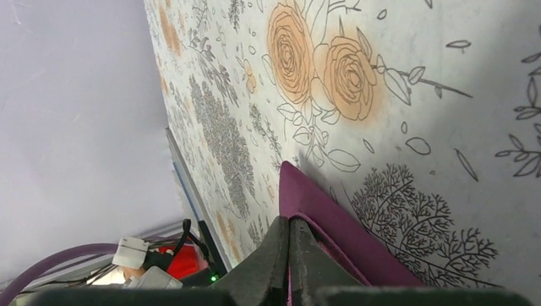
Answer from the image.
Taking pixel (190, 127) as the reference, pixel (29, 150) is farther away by 17.1 cm.
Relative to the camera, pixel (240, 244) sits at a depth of 35.1 cm.
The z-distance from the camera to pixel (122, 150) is 67.5 cm.
